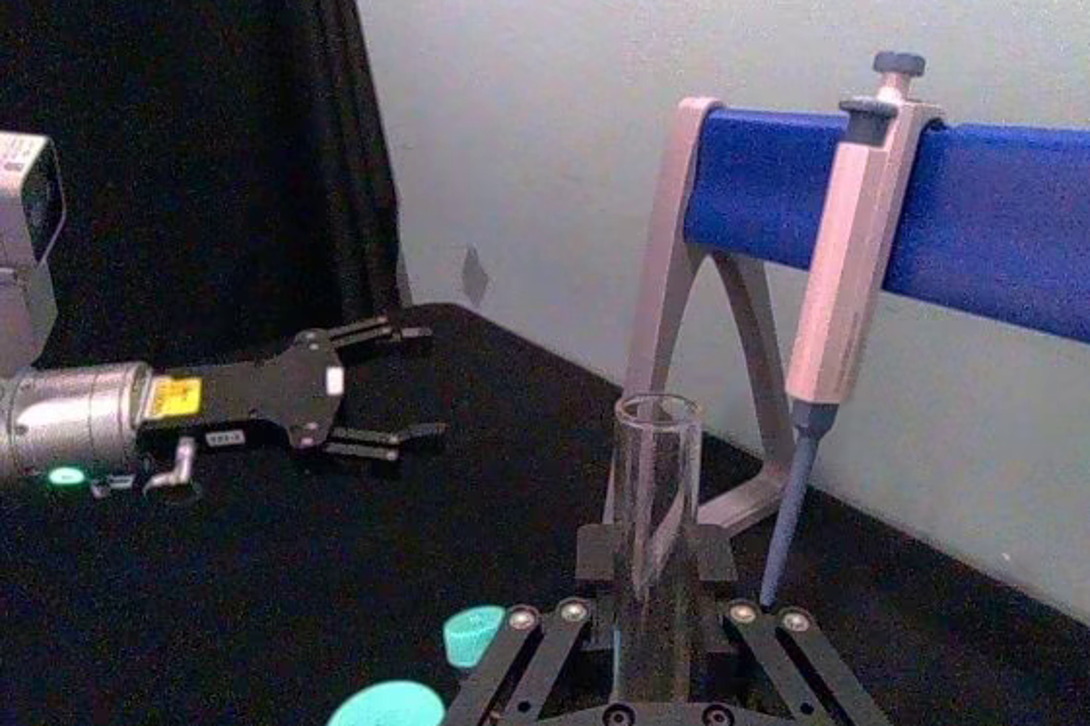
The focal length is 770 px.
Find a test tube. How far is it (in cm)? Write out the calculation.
Position in the image: (663, 600)
Edge pixels: (619, 546), (693, 547)
Apparent size = sqrt((693 - 619)^2 + (547 - 546)^2) = 74 px
True size ≈ 1.4 cm
Depth = focal length * true size / apparent size = 770 * 1.4 / 74 = 14.6 cm
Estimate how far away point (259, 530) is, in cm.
51.6
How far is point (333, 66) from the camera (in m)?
0.95
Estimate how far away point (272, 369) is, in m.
0.42
